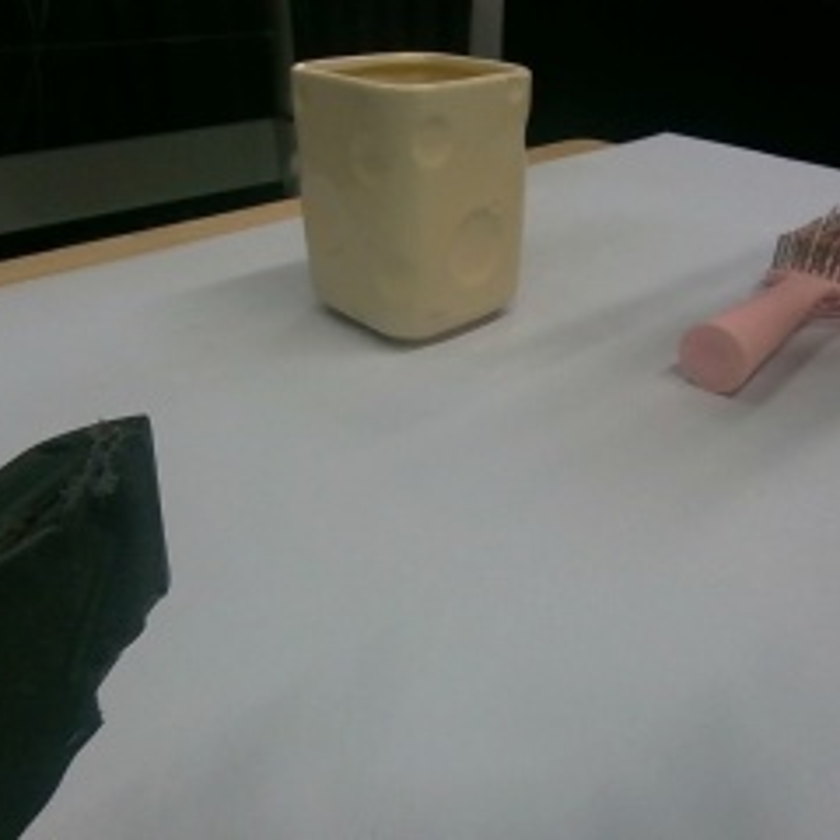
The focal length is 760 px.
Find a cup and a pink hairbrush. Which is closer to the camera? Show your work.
Cup: pixel (414, 194), depth: about 30.0 cm
Pink hairbrush: pixel (820, 292), depth: about 35.7 cm
Comparison: 30.0 < 35.7
Closer to the camera: cup
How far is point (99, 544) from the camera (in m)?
0.074
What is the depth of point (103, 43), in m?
1.529
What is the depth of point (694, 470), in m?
0.269
